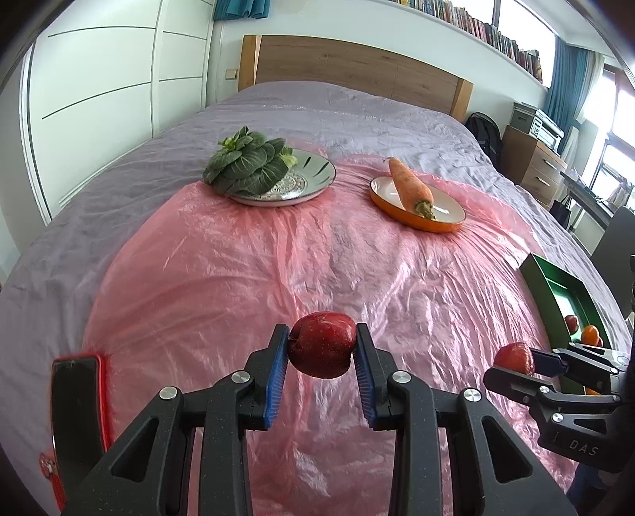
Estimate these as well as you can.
Prompt: depth check: the spot at pixel x=456, y=302 vs the spot at pixel x=366, y=444, which is farther
Answer in a sentence.
Response: Seen from the camera, of the spot at pixel x=456, y=302 and the spot at pixel x=366, y=444 the further one is the spot at pixel x=456, y=302.

Prompt: What depth does the camera see the spot at pixel x=166, y=106 at? Answer in a sentence.
Response: Along the camera's viewing axis, the spot at pixel x=166, y=106 is 89.1 cm out.

Prompt: Range to the spot at pixel x=309, y=230? Answer in a sentence.
Response: The z-distance from the camera to the spot at pixel x=309, y=230 is 26.9 cm.

Prompt: Estimate how far from the lens the spot at pixel x=151, y=372 is. Answer in a sentence.
Response: Judging by eye, the spot at pixel x=151, y=372 is 13.1 cm from the camera.

Prompt: Between the spot at pixel x=309, y=230 and the spot at pixel x=301, y=65, what's the distance? Reply in plain English.
Response: Straight-line distance, the spot at pixel x=309, y=230 to the spot at pixel x=301, y=65: 150.9 cm.

Prompt: Tell me if the spot at pixel x=332, y=190 is beyond 50 cm from the camera.
Response: no

